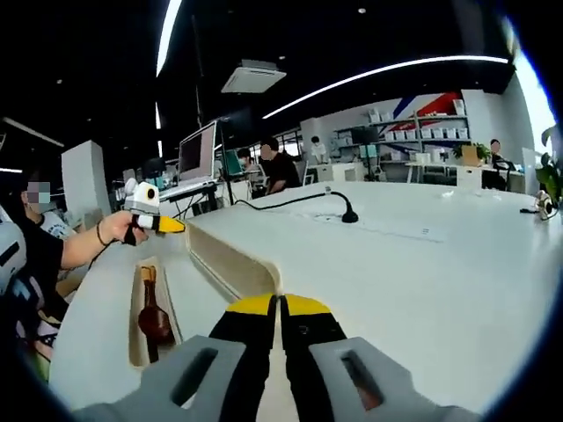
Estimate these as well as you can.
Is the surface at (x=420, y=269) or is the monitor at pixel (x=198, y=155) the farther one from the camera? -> The monitor at pixel (x=198, y=155), by depth.
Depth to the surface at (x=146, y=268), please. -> Its depth is about 9.6 inches.
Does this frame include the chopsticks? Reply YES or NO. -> NO
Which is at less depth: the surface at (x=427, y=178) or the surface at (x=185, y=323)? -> The surface at (x=185, y=323), it seems.
